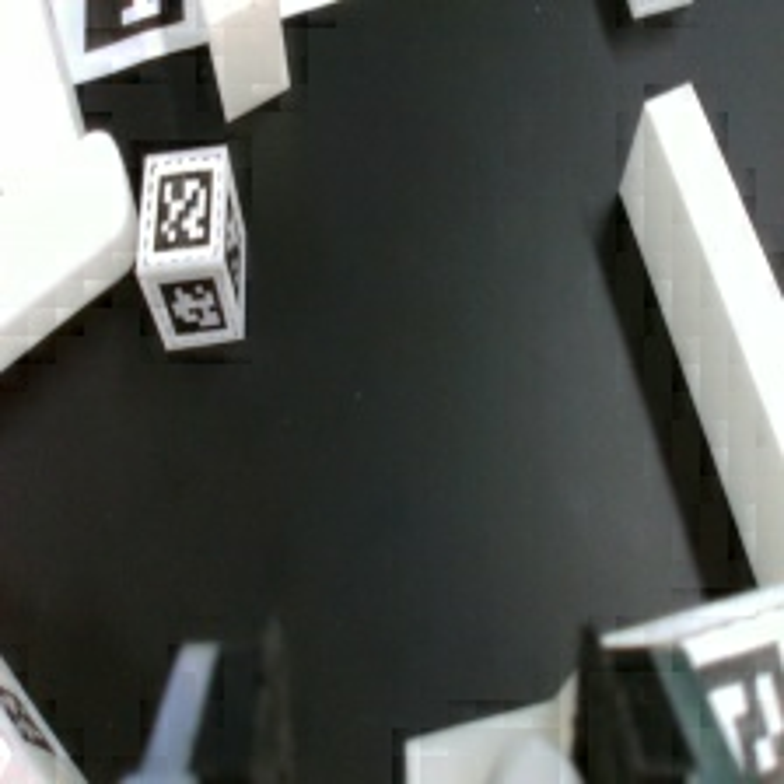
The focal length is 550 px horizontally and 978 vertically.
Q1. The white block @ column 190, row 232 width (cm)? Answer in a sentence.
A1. To grasp the white block @ column 190, row 232, the gripper must open about 3.6 cm.

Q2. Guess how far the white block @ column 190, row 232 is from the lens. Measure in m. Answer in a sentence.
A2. Looking through the camera, the white block @ column 190, row 232 is about 0.200 m away.

